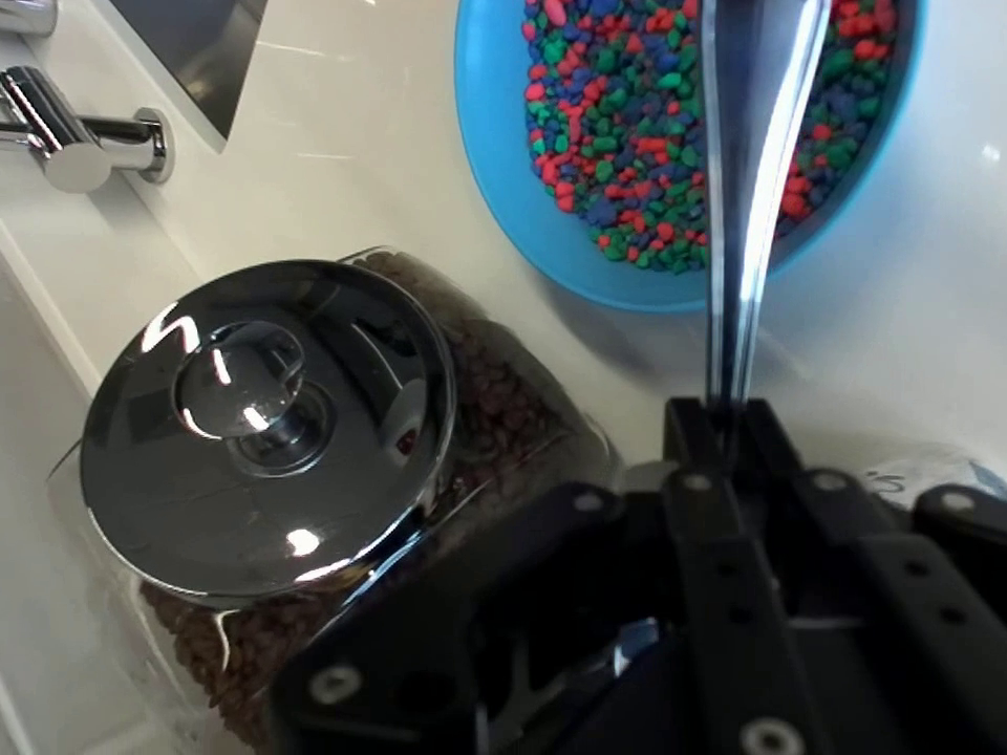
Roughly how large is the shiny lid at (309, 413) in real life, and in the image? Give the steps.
Physical size ~ 12.7 cm
Edges: (84, 495), (451, 363)
Apparent size = sqrt((451 - 84)**2 + (495 - 363)**2) = 390 px
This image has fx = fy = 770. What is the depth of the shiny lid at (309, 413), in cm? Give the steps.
Depth = focal length * physical size / apparent size = 770 * 12.7 / 390 = 25.1 cm
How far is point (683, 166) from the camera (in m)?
0.280
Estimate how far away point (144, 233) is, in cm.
58.0
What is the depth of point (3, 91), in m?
0.520
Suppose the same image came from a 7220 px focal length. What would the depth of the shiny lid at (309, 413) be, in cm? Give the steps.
Depth = focal length * physical size / apparent size = 7220 * 12.7 / 390 = 235.1 cm
